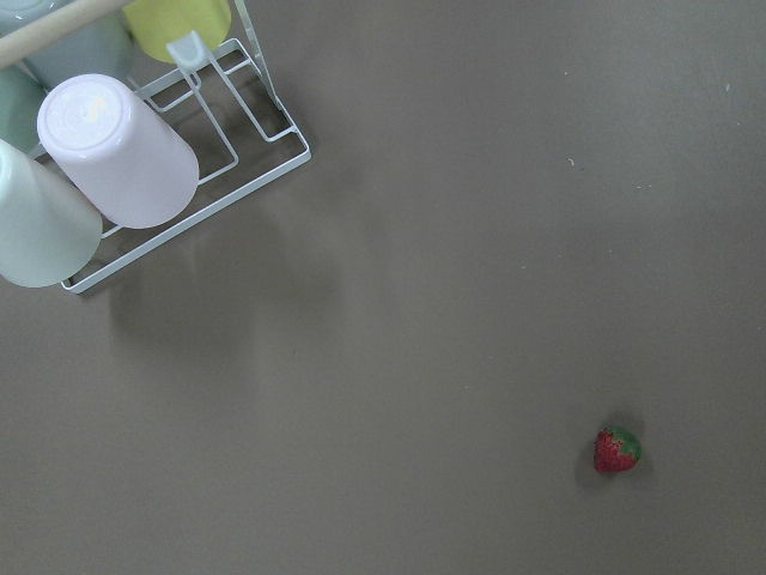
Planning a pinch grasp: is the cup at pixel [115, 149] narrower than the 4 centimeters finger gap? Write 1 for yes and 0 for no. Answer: 0
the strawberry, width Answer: 3.1 centimeters.
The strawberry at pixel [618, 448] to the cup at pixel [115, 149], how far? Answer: 38.2 centimeters.
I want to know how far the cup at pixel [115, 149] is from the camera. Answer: 31.2 centimeters.
